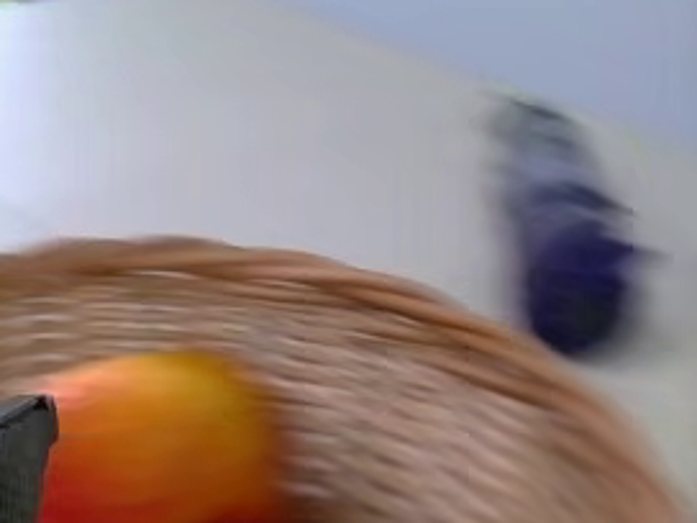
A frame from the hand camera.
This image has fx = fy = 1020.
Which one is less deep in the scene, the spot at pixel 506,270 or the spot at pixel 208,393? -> the spot at pixel 208,393
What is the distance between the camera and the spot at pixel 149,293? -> 26.7 cm
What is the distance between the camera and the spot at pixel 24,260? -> 25.1 cm
